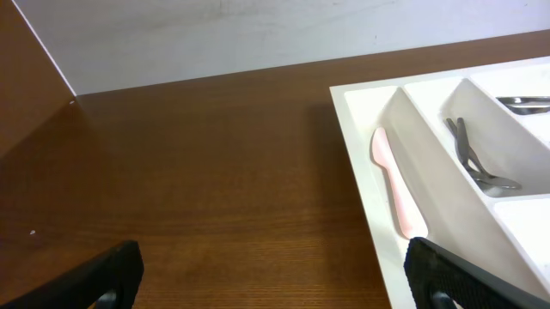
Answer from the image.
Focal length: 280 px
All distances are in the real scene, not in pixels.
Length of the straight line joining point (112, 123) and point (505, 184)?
About 24.0 inches

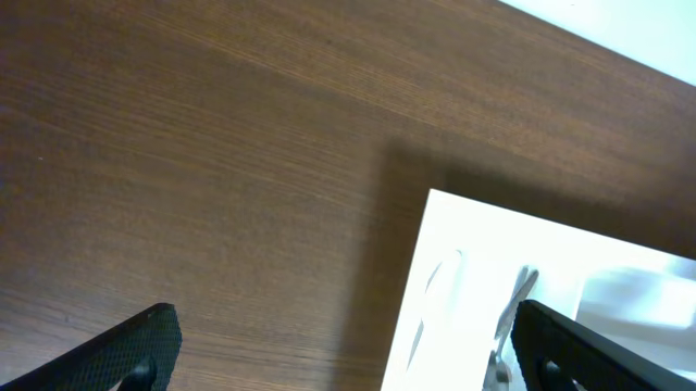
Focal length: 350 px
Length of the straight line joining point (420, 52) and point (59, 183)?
About 13.6 inches

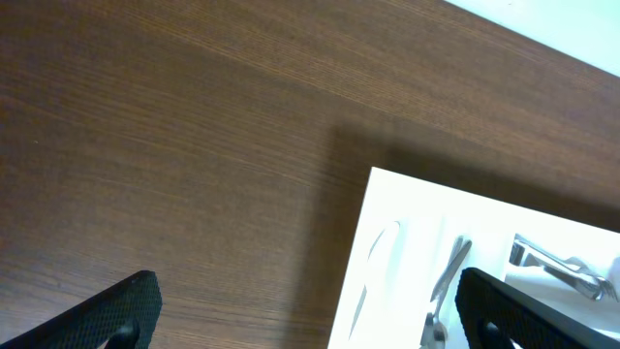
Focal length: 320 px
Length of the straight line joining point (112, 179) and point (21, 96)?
About 4.2 inches

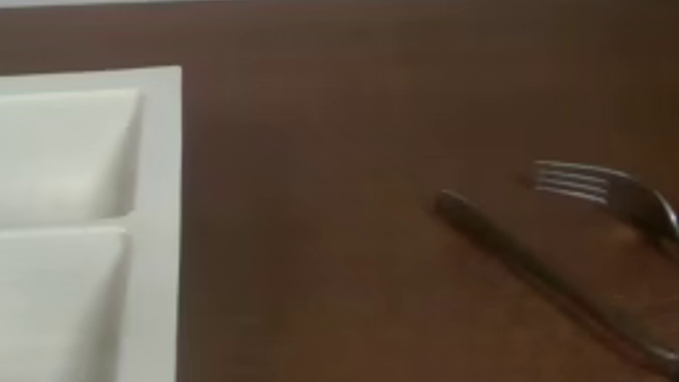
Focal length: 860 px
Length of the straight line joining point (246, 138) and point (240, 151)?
About 0.5 inches

